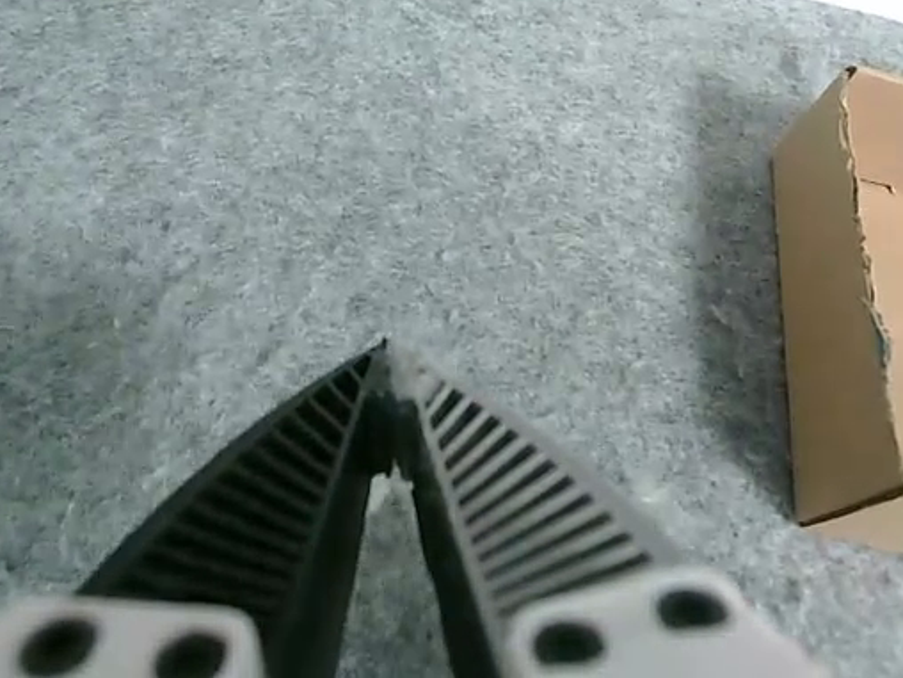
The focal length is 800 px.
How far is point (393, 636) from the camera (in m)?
0.206
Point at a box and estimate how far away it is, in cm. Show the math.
Position in the image: (839, 340)
Edges: (890, 75), (890, 548)
Apparent size = 548 - 75 = 473 px
Actual size ≈ 15.5 cm
Depth = focal length × actual size / apparent size = 800 × 15.5 / 473 = 26.2 cm
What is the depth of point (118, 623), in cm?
7.3
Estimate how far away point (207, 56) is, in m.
0.293
